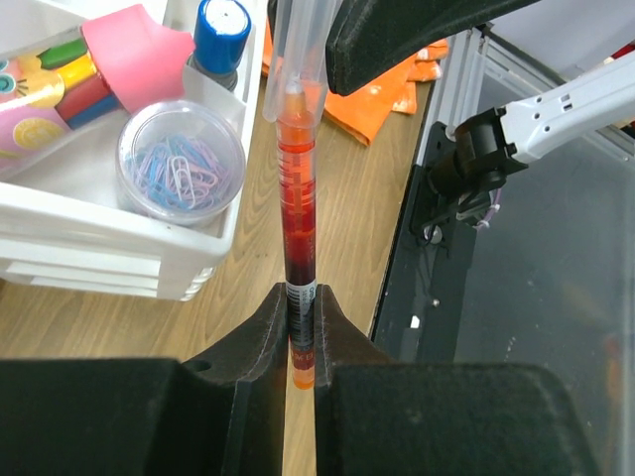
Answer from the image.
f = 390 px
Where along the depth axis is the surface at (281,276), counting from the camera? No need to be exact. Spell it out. Forty-six centimetres.
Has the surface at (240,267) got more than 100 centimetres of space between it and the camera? Nope.
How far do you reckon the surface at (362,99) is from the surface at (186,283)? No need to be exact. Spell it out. Thirty-eight centimetres.
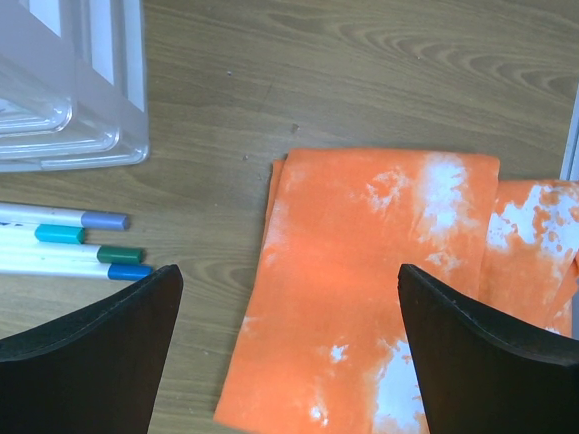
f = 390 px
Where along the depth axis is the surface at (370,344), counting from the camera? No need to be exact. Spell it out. Thirty centimetres.
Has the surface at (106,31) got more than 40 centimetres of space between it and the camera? Nope.
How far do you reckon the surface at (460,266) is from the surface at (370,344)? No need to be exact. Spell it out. Nine centimetres.
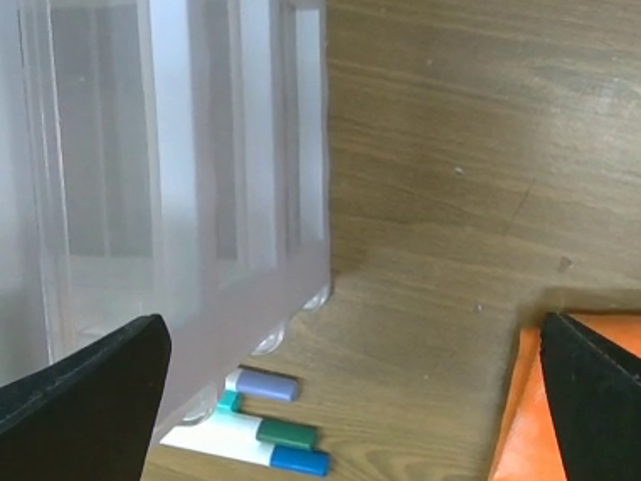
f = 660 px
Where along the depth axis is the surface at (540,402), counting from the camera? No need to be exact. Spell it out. Twenty-eight centimetres.
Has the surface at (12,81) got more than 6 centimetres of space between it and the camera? Yep.
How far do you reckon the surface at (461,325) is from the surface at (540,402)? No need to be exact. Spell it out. Six centimetres.
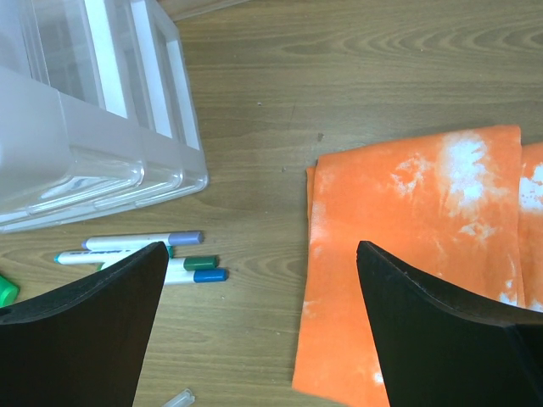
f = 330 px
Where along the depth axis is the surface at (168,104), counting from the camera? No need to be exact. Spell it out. Twenty-six centimetres.
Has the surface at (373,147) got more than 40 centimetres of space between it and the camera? Nope.
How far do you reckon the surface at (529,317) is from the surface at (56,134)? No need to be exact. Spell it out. Sixteen centimetres.
